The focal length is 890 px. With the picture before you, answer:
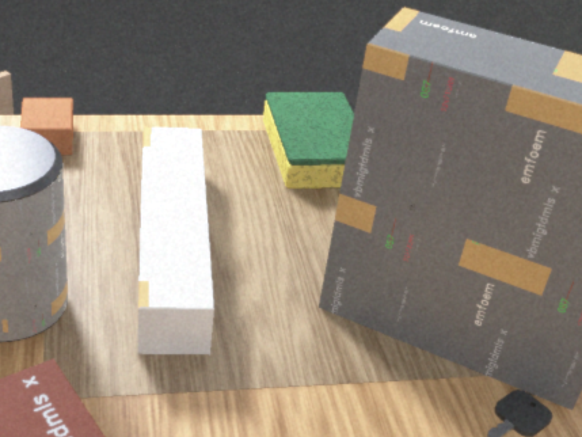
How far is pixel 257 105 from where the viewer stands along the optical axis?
7.407ft

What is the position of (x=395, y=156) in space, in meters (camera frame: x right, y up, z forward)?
(0.057, 0.034, 0.496)

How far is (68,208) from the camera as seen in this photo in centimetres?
63.2

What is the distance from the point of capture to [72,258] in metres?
0.588

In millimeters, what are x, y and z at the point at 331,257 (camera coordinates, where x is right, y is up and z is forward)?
(25, -24, 552)

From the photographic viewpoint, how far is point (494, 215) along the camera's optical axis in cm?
48.9

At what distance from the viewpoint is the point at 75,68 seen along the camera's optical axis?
2.306 meters

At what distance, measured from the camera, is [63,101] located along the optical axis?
0.704 m

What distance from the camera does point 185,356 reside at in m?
0.529

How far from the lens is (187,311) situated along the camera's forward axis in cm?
50.9

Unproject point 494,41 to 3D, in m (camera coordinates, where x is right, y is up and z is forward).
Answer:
(0.109, 0.095, 0.487)

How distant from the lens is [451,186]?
1.611ft
